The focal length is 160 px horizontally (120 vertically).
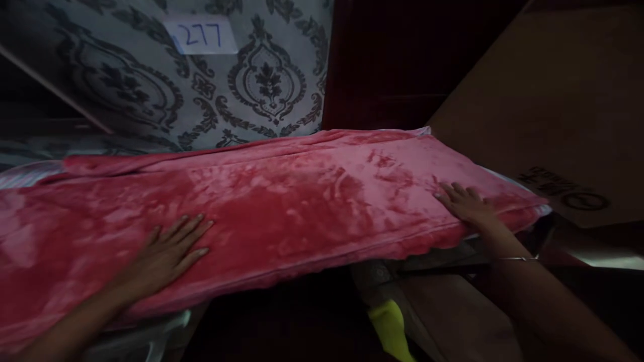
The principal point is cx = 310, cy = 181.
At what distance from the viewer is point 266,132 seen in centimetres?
61.4

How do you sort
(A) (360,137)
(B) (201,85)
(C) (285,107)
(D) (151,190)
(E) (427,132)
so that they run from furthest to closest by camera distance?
(E) (427,132) > (A) (360,137) > (C) (285,107) > (B) (201,85) > (D) (151,190)

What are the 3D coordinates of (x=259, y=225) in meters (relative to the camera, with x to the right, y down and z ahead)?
(-0.105, 0.120, 0.332)

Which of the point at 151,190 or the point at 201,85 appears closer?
the point at 151,190

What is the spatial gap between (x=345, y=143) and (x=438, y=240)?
0.447 m

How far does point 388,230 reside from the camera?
13.12 inches

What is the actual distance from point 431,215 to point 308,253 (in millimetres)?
298

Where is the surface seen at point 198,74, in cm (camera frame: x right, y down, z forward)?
(-28.6, -35.9, 41.6)

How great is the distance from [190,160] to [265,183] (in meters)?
0.268

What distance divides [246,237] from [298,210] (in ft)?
0.401

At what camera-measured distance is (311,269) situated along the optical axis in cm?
29.9

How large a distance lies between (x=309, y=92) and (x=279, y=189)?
1.398 ft

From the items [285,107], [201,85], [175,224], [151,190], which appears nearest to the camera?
[175,224]

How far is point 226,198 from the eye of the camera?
1.244ft

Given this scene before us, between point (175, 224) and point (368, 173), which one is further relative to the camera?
point (368, 173)

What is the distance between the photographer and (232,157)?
497 mm

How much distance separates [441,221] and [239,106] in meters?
0.684

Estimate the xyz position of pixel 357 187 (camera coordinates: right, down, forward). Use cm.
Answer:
(12.4, 2.1, 42.4)

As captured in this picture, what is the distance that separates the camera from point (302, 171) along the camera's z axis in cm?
45.3

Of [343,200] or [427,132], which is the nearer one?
[343,200]

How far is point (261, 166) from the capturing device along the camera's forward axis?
466 millimetres

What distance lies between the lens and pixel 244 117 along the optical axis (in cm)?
54.4

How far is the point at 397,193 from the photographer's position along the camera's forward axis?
16.36 inches
